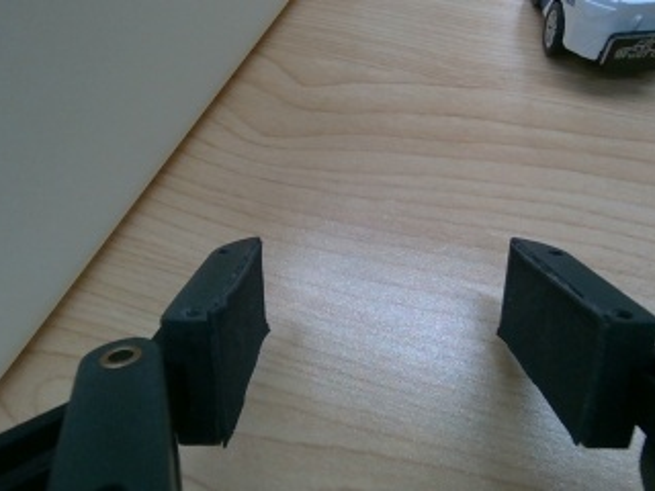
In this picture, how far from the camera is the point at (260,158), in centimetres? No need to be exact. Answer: 14 cm
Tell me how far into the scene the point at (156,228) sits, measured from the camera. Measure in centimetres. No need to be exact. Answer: 14 cm
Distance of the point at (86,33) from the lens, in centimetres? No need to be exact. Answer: 11 cm
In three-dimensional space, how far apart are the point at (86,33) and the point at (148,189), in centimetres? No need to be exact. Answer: 5 cm
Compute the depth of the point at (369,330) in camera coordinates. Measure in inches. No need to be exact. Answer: 5 in
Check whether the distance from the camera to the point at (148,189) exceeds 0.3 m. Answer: nope
